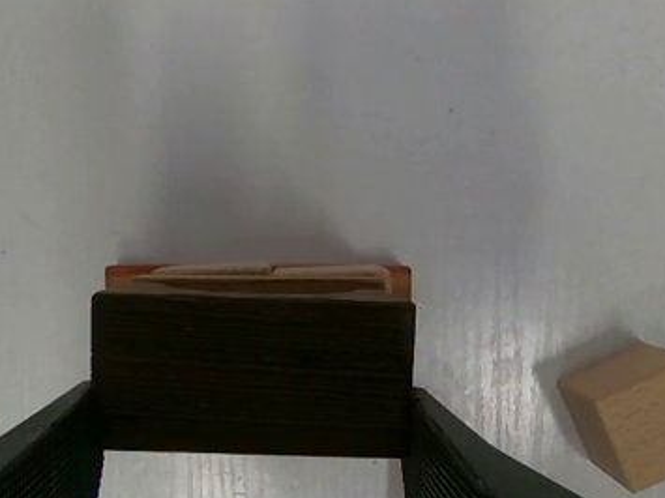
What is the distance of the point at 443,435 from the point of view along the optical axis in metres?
0.114

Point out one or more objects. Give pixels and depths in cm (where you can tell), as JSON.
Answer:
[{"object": "dark block", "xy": [253, 375], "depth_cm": 13.0}, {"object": "wood block tower", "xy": [257, 279]}]

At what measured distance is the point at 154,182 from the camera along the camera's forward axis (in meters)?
0.223

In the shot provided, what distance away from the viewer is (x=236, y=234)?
225 millimetres

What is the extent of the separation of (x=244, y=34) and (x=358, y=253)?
0.243ft

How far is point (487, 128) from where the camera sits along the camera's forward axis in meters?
0.229

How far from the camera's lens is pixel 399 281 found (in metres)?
0.216

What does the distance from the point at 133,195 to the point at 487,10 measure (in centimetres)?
12.0

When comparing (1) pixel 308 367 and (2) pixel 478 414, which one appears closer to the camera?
(1) pixel 308 367

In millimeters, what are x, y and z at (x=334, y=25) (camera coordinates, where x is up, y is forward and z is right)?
(66, 225, 0)

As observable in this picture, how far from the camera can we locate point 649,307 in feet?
0.764

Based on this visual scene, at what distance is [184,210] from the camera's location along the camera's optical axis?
0.224 metres

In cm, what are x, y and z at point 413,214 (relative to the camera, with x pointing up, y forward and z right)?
(1.0, 22.8, 2.4)

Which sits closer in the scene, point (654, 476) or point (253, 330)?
point (253, 330)

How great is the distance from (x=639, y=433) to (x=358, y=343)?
0.369 feet

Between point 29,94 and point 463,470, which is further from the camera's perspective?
point 29,94

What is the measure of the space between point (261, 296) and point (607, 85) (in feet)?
0.488

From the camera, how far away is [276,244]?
0.740ft
